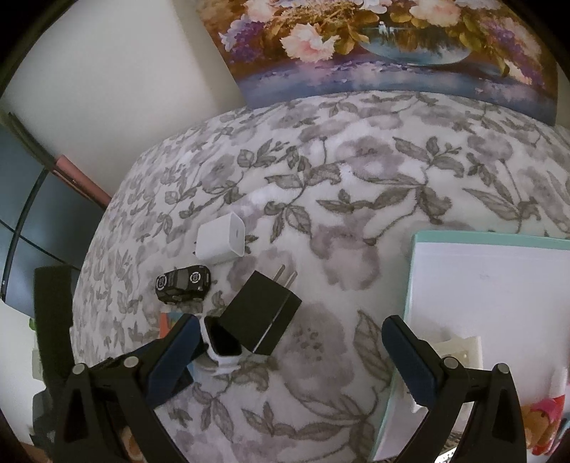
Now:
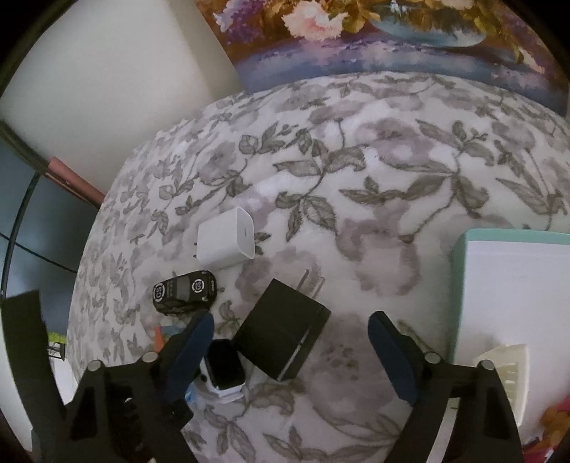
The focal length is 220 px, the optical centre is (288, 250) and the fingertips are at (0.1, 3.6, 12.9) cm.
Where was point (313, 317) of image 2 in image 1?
[283, 301]
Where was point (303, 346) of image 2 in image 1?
[274, 328]
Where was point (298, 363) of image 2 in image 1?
[273, 343]
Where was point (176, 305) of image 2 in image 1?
[176, 293]
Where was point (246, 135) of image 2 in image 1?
[244, 149]
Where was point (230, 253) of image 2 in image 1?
[223, 251]
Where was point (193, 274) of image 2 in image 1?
[191, 267]
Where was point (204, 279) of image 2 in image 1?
[201, 272]
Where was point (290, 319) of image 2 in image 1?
[266, 305]
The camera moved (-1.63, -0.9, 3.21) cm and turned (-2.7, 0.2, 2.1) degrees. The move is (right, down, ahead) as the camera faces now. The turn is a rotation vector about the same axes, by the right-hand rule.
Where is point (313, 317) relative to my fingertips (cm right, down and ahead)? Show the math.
In image 1: (283, 301)
Lens distortion: small
Without the rotation = (283, 301) rotated by (2.7, -0.2, -2.1) degrees = (284, 290)
Shift in x = 284 - 313 = -29 px
Pixels from centre = 284 - 288 = -4 px
Depth = (focal length × move right - pixels from centre × move ahead) / shift = (220 × (-1.63) - (-4) × 3.21) / (-29) = (-358.6 - (-12.84)) / (-29) = -345.76 / (-29) = 11.9 cm
Right of the camera = (x - centre x) × depth / focal length = (313 - 288) × 11.9 / 220 = 1.4 cm
Down from the camera = (y - centre y) × depth / focal length = (317 - 250) × 11.9 / 220 = 3.6 cm
Offset = (right, down, depth) - fingertips = (1.4, 3.6, 11.9) - (0.1, 3.6, 12.9) = (1.3, 0.0, -1.0) cm
Is that point where the fingertips would close? yes
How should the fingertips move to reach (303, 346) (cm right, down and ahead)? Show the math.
In image 1: (274, 328)
Lens distortion: too large to triangulate
Estimated depth ≈ 11.5 cm
Right of the camera ≈ 0.8 cm
Down from the camera ≈ 5.4 cm
Offset = (right, down, depth) - fingertips = (0.8, 5.4, 11.5) - (0.1, 3.6, 12.9) = (0.7, 1.8, -1.4) cm
Is that point where the fingertips would close? maybe
